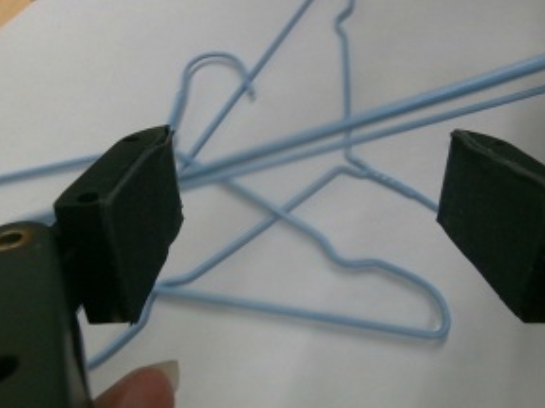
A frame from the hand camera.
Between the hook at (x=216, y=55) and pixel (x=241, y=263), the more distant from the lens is the hook at (x=216, y=55).
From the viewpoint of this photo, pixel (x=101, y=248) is 8 centimeters away.
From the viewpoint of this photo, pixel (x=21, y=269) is 7 centimeters away.
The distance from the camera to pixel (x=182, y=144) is 30 centimeters.
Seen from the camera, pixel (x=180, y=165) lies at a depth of 29 centimeters.
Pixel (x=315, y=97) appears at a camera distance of 32 centimeters.
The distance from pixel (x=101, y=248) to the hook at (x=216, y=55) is 29 centimeters.
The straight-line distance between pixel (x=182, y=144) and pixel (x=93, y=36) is 15 centimeters.
